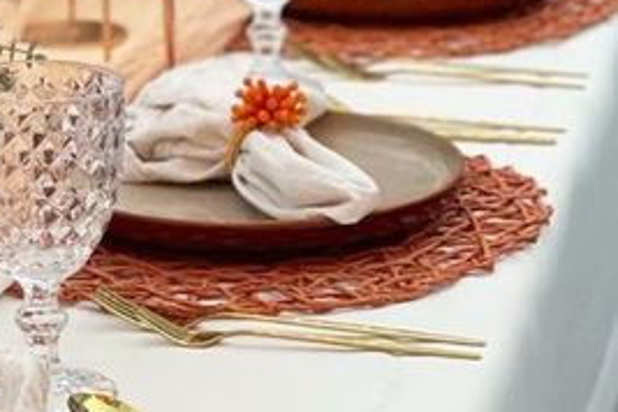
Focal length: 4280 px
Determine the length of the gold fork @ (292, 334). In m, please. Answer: 0.21 metres
